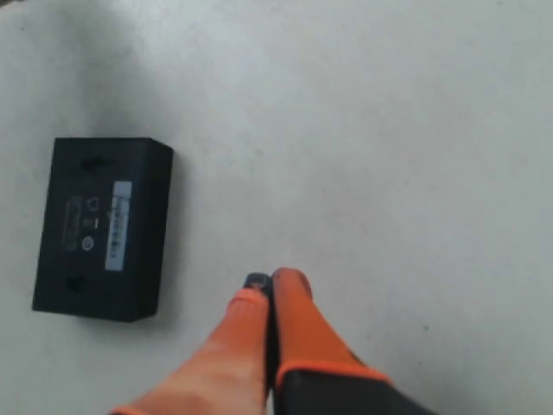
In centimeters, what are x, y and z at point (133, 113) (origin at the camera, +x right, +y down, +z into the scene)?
(-7.5, -4.1, 22.7)

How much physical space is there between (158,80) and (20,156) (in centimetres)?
9.3

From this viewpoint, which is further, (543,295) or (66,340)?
(66,340)

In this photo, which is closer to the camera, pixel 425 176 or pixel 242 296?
pixel 242 296

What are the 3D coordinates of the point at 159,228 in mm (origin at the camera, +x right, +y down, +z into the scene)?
(-53, 18, 197)

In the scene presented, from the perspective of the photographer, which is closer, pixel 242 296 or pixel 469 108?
pixel 242 296

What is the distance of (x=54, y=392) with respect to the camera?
217 millimetres

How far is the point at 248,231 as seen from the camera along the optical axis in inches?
7.92

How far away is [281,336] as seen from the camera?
0.084 m

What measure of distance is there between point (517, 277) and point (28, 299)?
0.777ft

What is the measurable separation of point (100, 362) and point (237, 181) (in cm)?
11.2

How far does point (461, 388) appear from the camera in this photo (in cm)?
17.0

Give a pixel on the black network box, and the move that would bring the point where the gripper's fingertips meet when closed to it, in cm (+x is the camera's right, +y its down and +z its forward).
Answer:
(102, 226), offset (-7.8, -1.5, 7.4)

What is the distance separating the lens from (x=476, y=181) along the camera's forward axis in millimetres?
181

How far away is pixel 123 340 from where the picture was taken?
211 millimetres

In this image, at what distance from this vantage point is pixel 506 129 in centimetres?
18.2

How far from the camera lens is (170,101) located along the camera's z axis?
222 millimetres

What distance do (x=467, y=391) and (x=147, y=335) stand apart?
0.143 meters
